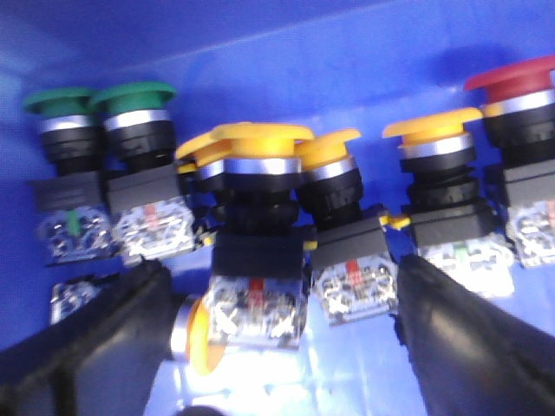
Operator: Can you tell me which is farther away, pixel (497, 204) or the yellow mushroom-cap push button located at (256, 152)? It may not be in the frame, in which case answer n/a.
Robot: Pixel (497, 204).
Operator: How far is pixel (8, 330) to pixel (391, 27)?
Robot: Around 0.208 meters.
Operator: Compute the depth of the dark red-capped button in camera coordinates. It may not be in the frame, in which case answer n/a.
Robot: Around 0.160 meters.
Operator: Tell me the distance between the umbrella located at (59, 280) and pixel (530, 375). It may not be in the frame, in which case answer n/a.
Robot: n/a
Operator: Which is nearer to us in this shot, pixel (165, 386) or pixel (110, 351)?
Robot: Pixel (110, 351).
